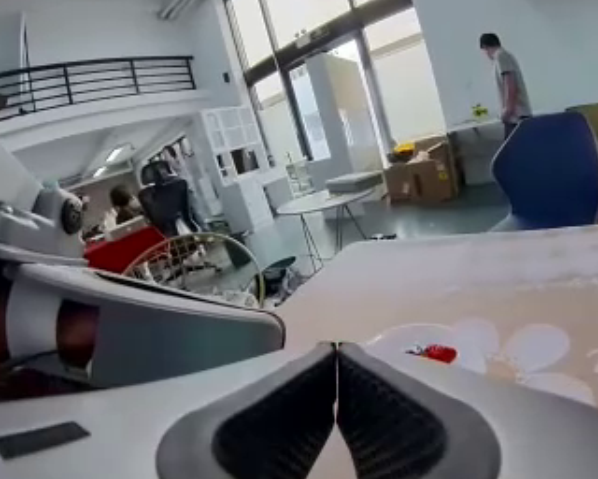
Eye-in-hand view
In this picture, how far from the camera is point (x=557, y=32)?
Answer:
1708 millimetres
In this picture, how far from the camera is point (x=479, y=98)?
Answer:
2551 millimetres
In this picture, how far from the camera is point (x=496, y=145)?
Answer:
2530 millimetres
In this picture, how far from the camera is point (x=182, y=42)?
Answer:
5030 millimetres
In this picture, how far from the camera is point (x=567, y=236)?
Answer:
361 millimetres
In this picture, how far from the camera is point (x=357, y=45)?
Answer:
3410 millimetres
